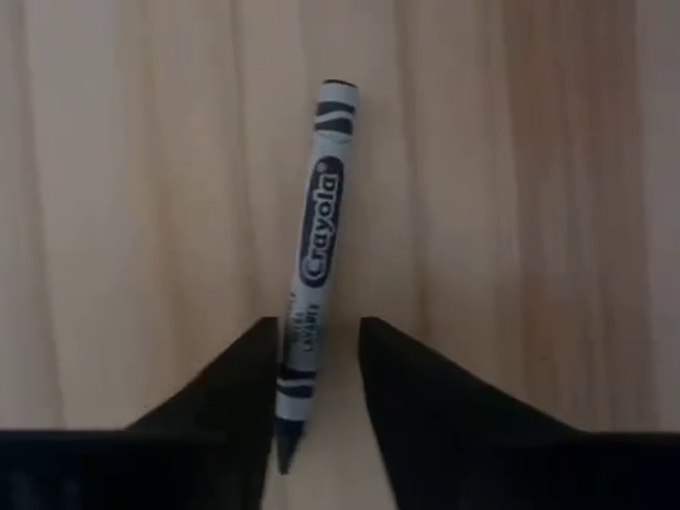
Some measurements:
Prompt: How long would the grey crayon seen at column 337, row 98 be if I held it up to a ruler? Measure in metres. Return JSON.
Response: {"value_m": 0.089}

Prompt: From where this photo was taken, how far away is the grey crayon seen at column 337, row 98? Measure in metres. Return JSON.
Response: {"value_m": 0.100}

